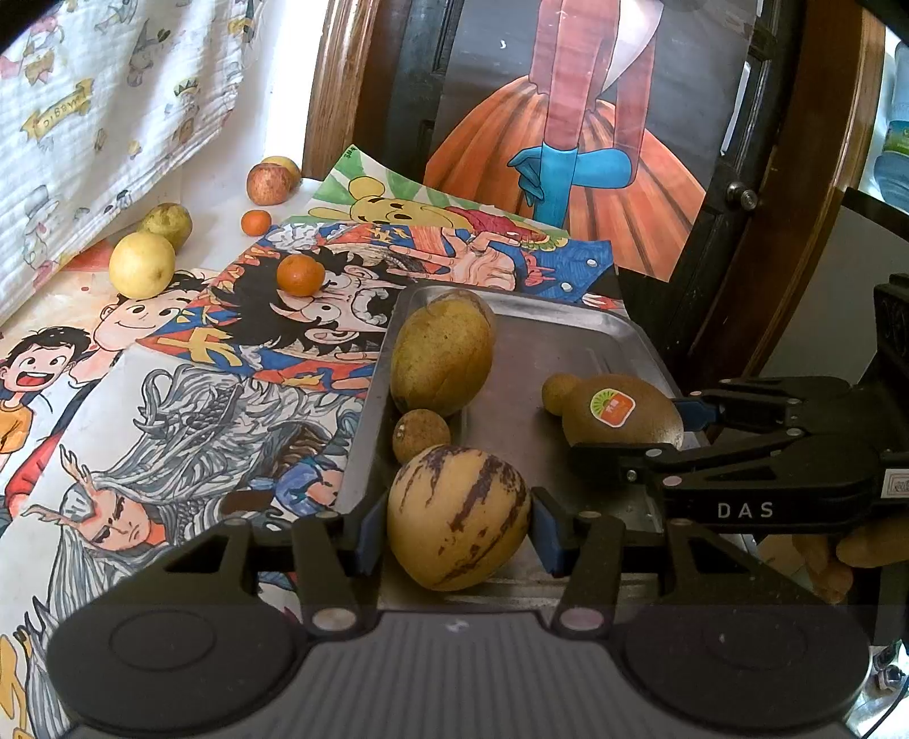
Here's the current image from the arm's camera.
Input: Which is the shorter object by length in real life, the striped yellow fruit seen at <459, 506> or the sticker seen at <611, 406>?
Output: sticker
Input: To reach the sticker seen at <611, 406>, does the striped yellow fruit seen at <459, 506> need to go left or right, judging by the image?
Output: right
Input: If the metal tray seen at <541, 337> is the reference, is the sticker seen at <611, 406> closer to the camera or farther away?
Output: closer
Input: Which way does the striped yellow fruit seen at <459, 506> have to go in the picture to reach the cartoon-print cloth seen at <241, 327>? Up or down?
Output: up
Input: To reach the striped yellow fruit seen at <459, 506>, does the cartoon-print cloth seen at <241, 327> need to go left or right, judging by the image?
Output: right
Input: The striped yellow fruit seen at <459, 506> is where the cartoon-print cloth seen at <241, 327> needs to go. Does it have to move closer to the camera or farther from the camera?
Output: closer
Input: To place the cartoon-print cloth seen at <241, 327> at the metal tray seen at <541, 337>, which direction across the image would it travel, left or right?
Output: right
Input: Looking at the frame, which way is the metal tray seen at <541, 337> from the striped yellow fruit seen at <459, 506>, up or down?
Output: up
